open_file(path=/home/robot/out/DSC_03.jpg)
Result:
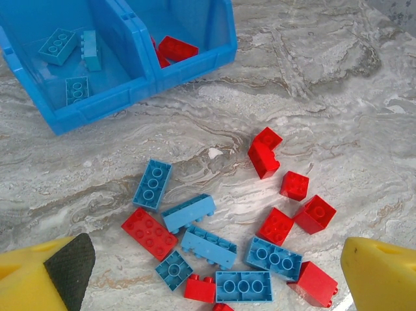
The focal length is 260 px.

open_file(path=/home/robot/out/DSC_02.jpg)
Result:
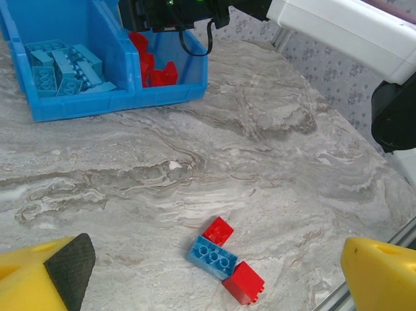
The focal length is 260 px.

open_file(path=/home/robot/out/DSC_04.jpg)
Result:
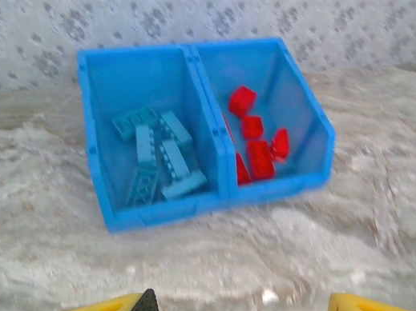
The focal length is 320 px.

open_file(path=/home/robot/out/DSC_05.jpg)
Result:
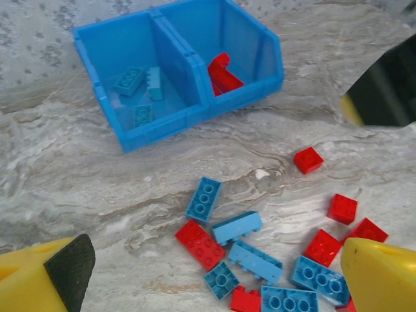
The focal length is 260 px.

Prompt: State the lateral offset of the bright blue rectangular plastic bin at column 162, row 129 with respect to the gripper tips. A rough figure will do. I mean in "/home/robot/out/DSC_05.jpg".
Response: Something like 81 millimetres left.

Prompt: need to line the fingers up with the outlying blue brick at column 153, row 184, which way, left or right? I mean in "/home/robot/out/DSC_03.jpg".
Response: That's left.

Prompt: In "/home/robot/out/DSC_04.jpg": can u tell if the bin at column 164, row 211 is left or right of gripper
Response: Left.

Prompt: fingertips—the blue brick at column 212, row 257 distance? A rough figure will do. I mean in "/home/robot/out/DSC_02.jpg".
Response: approx 272 millimetres

